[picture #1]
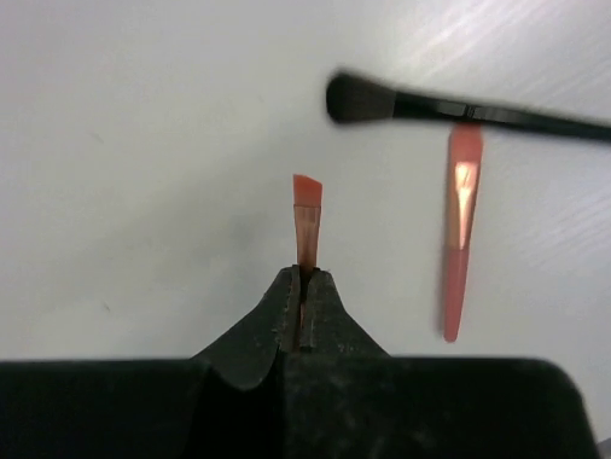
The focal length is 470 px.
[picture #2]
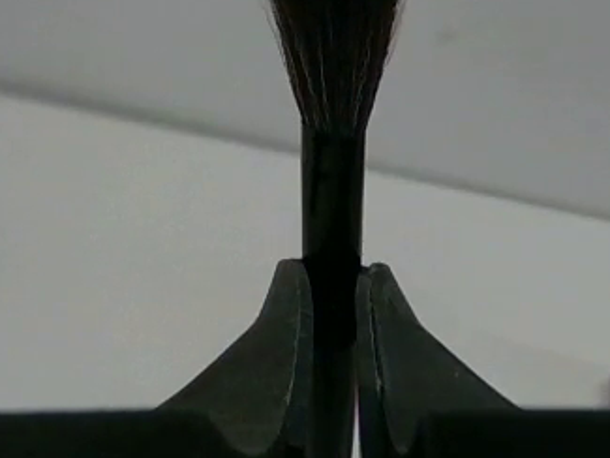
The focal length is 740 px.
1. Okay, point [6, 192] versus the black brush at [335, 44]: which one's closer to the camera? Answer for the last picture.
The black brush at [335, 44] is nearer.
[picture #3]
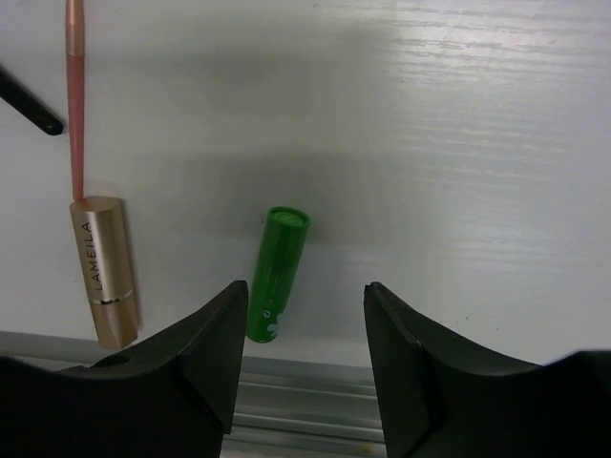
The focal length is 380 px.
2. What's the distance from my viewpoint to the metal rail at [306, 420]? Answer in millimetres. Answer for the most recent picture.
The metal rail at [306, 420] sits about 226 millimeters away.
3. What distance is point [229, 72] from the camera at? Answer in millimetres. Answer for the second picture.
566 millimeters.
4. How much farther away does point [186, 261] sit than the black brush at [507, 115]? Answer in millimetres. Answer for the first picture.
Approximately 45 millimeters.
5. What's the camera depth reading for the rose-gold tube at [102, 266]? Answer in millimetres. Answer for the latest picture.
It's 179 millimeters away.
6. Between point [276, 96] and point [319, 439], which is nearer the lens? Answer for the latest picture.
point [276, 96]
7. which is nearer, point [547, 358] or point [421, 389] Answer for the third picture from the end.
Point [421, 389], I think.
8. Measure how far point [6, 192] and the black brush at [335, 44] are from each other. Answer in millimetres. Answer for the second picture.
I get 533 millimeters.
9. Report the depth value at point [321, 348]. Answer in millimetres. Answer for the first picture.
Roughly 85 millimeters.
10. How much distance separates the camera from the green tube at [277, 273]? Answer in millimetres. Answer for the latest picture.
It's roughly 172 millimeters from the lens.
